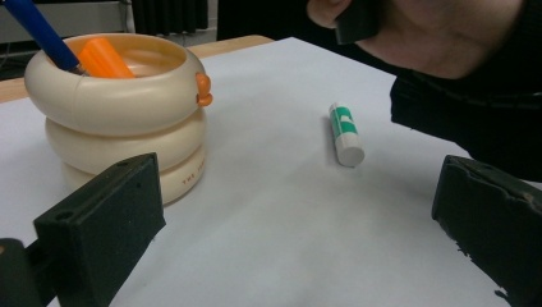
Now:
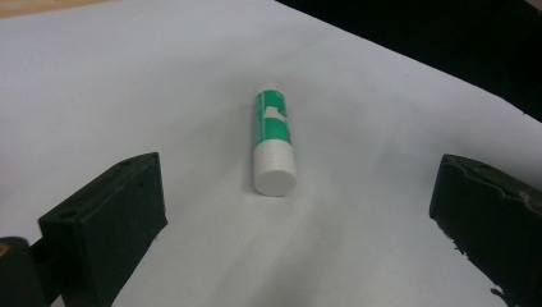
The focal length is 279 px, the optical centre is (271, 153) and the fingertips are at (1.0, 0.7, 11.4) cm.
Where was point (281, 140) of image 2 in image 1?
[352, 132]
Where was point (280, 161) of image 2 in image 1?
[354, 143]
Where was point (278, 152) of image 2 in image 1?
[351, 139]
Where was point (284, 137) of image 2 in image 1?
[353, 131]
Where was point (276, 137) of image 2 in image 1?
[349, 131]
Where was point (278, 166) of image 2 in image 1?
[353, 145]
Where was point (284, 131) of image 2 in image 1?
[353, 128]
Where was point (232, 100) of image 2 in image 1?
[311, 116]
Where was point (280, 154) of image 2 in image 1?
[353, 139]
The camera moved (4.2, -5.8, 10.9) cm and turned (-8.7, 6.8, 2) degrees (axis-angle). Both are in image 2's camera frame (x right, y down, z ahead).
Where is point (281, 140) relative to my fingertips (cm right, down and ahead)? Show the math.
In image 1: (352, 132)
Lens distortion: small
With the camera's turn undone = (352, 132) rotated by (8.7, -6.8, -2) degrees = (317, 87)
Shift in y = 87 − 140 = -53 px
Pixels from centre = 87 − 153 = -66 px
Depth = (focal length × move down − pixels from centre × move ahead) ÷ shift = (279 × (-5.8) − (-66) × 10.9) ÷ (-53) = (-1618.2 − (-719.4)) ÷ (-53) = -898.8 ÷ (-53) = 17.0 cm
Right of the camera = (x − centre x) × depth ÷ focal length = (281 − 271) × 17.0 ÷ 279 = 0.6 cm
Down from the camera = (y − centre y) × depth ÷ focal length = (140 − 153) × 17.0 ÷ 279 = -0.8 cm
From the fingertips = (right, down, depth) − fingertips = (0.6, -0.8, 17.0) − (1.0, 0.7, 11.4) = (-0.4, -1.5, 5.6) cm
Would the fingertips close on that exact spot? no
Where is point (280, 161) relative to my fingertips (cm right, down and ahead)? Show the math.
In image 1: (354, 143)
Lens distortion: small
With the camera's turn undone = (354, 143) rotated by (8.7, -6.8, -2) degrees = (319, 99)
Shift in y = 99 − 161 = -62 px
Pixels from centre = 99 − 153 = -54 px
Depth = (focal length × move down − pixels from centre × move ahead) ÷ shift = (279 × (-5.8) − (-54) × 10.9) ÷ (-62) = (-1618.2 − (-588.6)) ÷ (-62) = -1029.6 ÷ (-62) = 16.6 cm
Right of the camera = (x − centre x) × depth ÷ focal length = (280 − 271) × 16.6 ÷ 279 = 0.5 cm
Down from the camera = (y − centre y) × depth ÷ focal length = (161 − 153) × 16.6 ÷ 279 = 0.5 cm
From the fingertips = (right, down, depth) − fingertips = (0.5, 0.5, 16.6) − (1.0, 0.7, 11.4) = (-0.5, -0.2, 5.2) cm
Would the fingertips close on that exact spot? no
